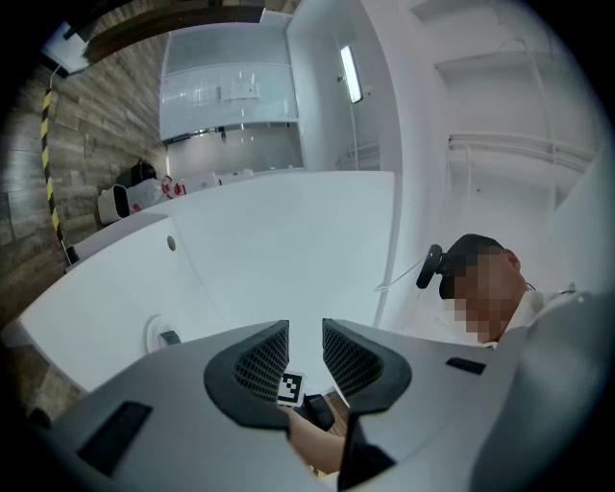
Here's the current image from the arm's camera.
Input: From the spot at pixel [242, 188], how far is the spot at pixel [436, 295]?
A. 3.0 metres
B. 4.7 metres
Output: A
Input: Can you tell how far the spot at pixel [361, 125] is from the camera?
A. 2.1 metres
B. 1.5 metres
Output: A
Input: Which of the spot at pixel [301, 125] and the spot at pixel [246, 175] is at the front, depth-wise?
A. the spot at pixel [246, 175]
B. the spot at pixel [301, 125]
Output: A
